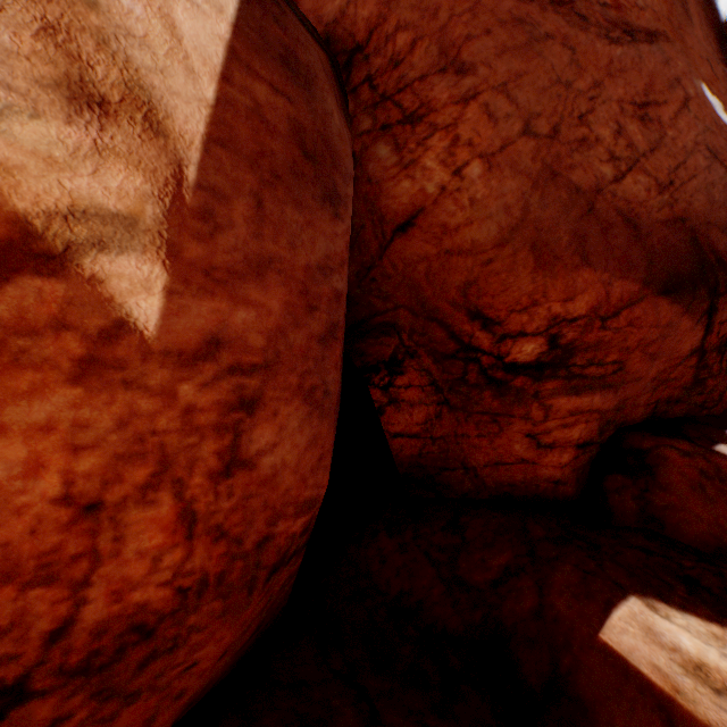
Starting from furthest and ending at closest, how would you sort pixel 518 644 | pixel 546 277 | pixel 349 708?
1. pixel 546 277
2. pixel 518 644
3. pixel 349 708

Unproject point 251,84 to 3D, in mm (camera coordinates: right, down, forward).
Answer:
(-877, -2185, 2848)

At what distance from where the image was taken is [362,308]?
6.97m

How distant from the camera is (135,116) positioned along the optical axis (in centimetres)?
217

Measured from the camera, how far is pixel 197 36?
2.47 m

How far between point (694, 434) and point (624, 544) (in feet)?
9.21

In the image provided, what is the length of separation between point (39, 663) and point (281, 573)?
203 centimetres

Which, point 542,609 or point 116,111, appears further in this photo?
point 542,609

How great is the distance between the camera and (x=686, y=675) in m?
4.07

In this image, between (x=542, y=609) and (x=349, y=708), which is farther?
(x=542, y=609)

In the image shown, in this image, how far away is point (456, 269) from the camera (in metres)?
5.91

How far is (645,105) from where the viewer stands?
20.2 ft

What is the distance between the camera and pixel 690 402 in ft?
24.2

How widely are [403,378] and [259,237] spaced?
4669mm

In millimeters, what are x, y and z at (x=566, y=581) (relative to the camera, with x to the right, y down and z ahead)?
(2876, 3086, 5156)

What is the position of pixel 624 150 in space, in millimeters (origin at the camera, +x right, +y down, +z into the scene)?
(4272, -3490, 5957)

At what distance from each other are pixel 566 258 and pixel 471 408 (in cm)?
304

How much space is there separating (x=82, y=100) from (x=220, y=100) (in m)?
0.96

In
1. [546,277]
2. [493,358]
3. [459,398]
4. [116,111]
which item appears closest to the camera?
[116,111]

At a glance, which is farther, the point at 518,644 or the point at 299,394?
the point at 518,644

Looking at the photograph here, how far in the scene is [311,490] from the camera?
3801mm

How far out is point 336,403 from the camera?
178 inches

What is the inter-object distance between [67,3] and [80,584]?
11.0 feet
